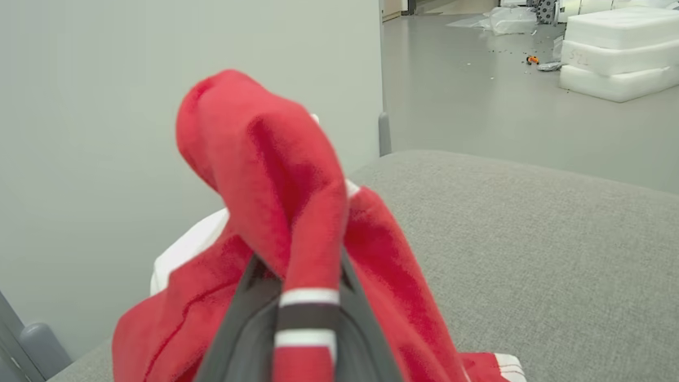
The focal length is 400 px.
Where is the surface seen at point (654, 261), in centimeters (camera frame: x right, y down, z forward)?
(26.6, 6.1, 36.5)

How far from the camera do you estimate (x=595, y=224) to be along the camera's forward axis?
1.362ft

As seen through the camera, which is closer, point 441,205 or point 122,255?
point 441,205

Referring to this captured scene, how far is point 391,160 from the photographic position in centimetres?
61.7

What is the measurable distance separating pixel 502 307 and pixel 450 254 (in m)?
0.07

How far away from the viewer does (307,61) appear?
842mm

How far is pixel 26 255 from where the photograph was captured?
19.12 inches

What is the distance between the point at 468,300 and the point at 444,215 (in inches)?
5.23

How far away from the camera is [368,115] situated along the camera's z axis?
106.8cm

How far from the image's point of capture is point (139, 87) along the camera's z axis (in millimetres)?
567

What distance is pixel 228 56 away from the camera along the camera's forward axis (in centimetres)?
68.4

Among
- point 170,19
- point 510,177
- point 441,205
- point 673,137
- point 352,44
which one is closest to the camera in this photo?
point 441,205

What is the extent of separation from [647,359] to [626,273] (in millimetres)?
91

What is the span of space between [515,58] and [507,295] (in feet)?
8.43

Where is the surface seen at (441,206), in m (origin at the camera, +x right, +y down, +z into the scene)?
(0.113, 0.017, 0.465)

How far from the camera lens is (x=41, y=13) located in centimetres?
44.6

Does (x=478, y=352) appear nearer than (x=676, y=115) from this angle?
Yes

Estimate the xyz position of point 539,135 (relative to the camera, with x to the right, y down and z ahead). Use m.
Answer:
(0.754, -0.212, 1.631)

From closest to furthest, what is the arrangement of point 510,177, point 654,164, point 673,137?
point 510,177
point 654,164
point 673,137

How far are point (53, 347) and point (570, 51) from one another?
7.135 ft

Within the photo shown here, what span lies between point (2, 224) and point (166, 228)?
0.794ft

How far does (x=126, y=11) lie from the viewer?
53.0 cm

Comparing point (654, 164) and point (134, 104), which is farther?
point (654, 164)
